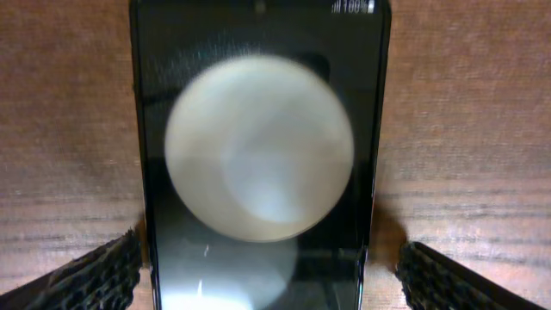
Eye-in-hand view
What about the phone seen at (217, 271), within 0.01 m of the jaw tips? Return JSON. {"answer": false}
